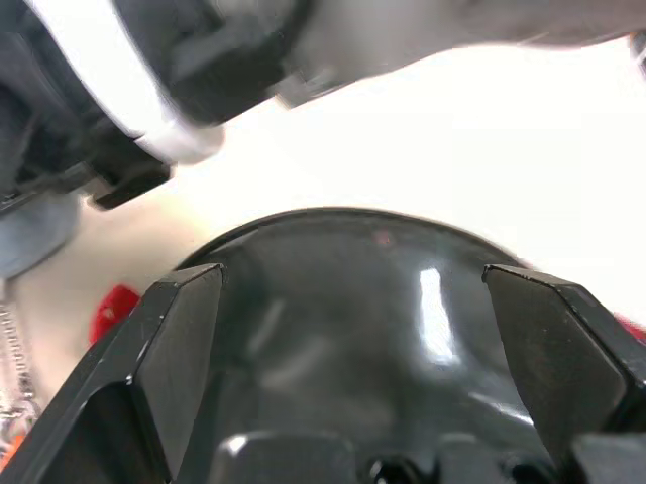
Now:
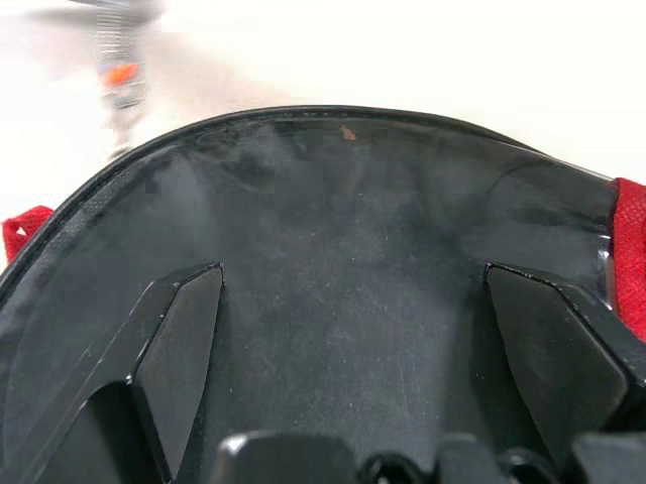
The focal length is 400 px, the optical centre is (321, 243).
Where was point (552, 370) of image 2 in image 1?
on the gripper
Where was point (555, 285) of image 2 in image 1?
on the gripper
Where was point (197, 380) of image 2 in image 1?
on the gripper
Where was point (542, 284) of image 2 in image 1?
on the gripper
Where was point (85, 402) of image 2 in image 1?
on the gripper
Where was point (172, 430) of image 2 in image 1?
on the gripper
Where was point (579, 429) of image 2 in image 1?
on the gripper
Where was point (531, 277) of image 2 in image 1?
on the gripper
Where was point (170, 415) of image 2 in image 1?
on the gripper
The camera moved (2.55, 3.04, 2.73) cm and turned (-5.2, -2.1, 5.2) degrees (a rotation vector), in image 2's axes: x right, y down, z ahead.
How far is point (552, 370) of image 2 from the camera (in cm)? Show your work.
Same point in image 1: it moves with the camera, so can't triangulate
Depth by eye ≈ 7.3 cm
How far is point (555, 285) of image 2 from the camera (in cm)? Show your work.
Same point in image 1: it moves with the camera, so can't triangulate
Depth by eye ≈ 7.7 cm
